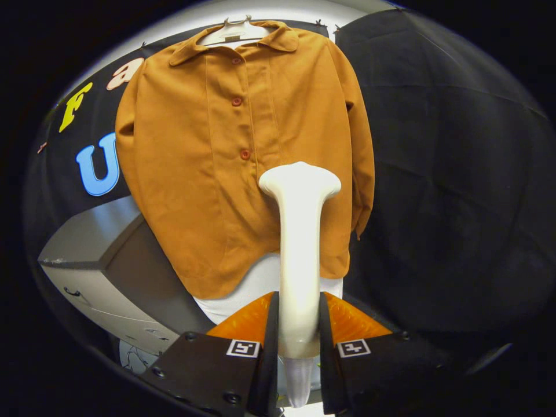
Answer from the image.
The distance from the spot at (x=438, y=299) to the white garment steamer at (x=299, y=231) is 690mm.
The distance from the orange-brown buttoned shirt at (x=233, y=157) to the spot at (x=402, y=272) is 727mm.
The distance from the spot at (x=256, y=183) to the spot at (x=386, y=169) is 561mm.
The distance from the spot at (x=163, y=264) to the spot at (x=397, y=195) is 720mm.
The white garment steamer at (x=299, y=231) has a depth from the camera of 144mm.
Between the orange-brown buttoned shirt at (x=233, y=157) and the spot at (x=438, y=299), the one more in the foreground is the orange-brown buttoned shirt at (x=233, y=157).
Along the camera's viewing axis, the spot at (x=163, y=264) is 294mm out.
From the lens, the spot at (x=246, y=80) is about 223mm away.
